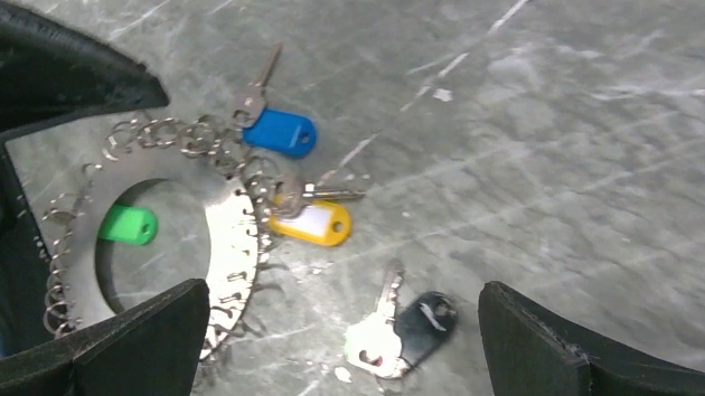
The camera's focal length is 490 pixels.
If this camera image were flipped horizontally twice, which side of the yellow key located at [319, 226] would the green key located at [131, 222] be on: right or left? left
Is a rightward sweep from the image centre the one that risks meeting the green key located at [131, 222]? no
